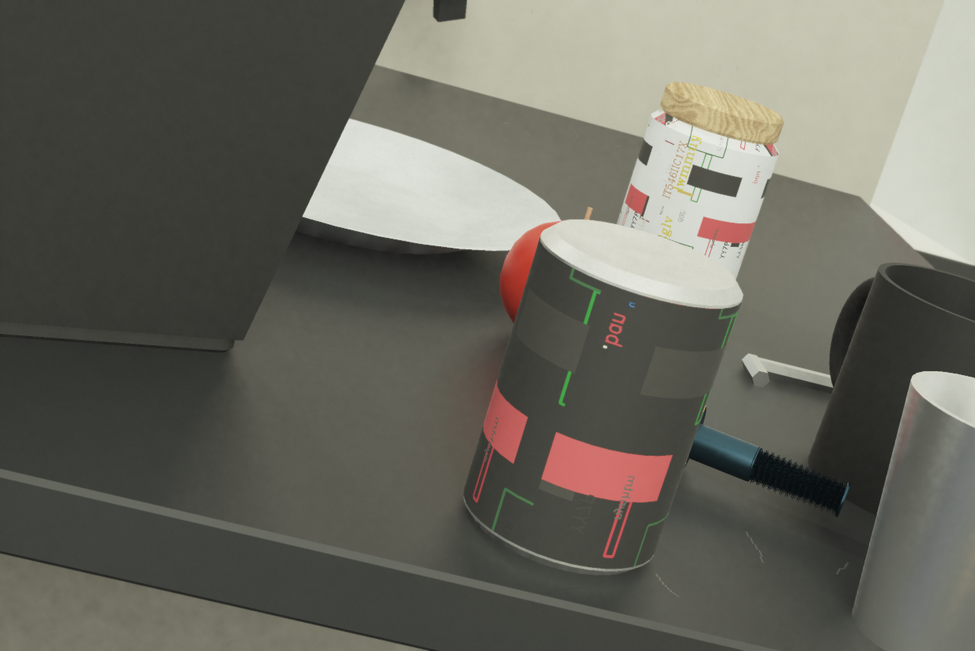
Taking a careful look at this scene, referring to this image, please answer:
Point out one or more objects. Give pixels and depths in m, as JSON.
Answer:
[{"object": "jar", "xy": [703, 171], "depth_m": 0.896}, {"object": "hex key", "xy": [784, 373], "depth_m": 0.853}]

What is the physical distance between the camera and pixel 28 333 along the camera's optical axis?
626mm

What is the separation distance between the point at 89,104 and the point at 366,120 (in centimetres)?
62.9

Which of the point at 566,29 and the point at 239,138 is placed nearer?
the point at 239,138

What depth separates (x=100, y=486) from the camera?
0.53 meters

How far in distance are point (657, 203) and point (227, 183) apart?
36.0 cm

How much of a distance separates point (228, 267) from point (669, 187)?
340mm

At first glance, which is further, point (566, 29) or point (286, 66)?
point (566, 29)

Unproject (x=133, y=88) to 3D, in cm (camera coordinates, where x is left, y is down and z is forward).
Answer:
(12.3, -8.2, 56.0)

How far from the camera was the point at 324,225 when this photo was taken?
821mm

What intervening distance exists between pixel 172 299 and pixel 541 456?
0.17 metres

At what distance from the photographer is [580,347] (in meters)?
0.54

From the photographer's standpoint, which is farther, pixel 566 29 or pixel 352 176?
pixel 566 29

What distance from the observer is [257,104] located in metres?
0.58

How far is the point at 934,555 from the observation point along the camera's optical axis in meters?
0.56

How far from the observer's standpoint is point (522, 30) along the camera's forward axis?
55.29 inches

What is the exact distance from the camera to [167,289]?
635 mm

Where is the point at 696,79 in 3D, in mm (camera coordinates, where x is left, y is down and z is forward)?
(-184, -216, 1424)
